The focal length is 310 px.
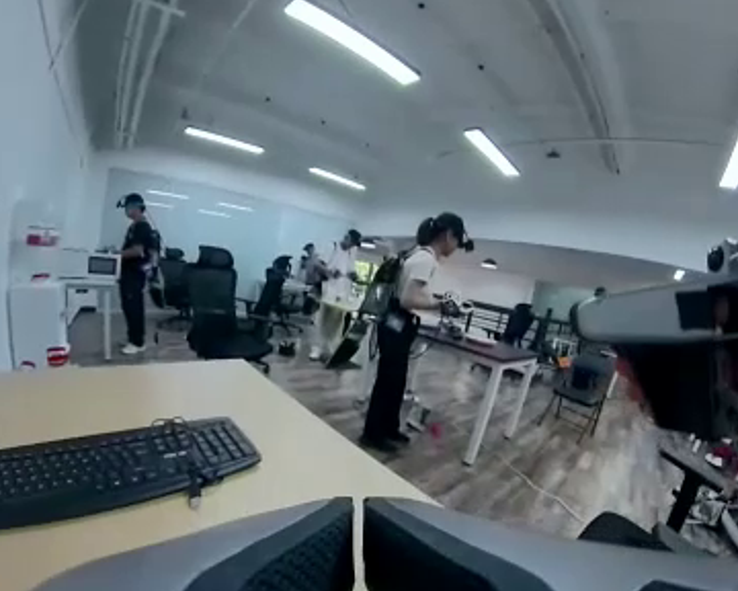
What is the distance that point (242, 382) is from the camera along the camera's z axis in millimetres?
724

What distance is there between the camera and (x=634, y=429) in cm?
272.3

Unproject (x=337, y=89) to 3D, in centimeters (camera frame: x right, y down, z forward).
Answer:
(-39.9, -282.1, 392.9)

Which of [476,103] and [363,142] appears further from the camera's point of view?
[363,142]

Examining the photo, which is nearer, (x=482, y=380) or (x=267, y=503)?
(x=267, y=503)

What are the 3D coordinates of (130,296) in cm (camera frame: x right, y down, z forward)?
(-236.6, -6.4, 262.6)

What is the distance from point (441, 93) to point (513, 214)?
83.18 inches

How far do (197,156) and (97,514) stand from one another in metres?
5.624

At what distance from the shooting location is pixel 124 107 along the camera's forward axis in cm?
265.1

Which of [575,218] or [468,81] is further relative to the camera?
[575,218]

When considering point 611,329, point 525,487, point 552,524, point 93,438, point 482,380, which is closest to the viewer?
point 611,329

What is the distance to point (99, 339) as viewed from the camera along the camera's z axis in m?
2.715

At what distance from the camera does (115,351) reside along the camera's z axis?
2497 mm

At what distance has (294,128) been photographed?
16.133 ft

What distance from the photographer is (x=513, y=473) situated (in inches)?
68.66

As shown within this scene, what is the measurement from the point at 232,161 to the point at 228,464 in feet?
18.642

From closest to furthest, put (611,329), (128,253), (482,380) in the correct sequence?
1. (611,329)
2. (128,253)
3. (482,380)

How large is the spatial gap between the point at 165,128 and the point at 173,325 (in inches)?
122.73

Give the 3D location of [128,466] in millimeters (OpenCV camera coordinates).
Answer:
(-320, 216, 302)

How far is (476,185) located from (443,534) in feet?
18.405

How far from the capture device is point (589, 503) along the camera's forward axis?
143.8 centimetres

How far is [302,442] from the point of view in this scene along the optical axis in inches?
19.92

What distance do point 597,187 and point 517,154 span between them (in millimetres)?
1247
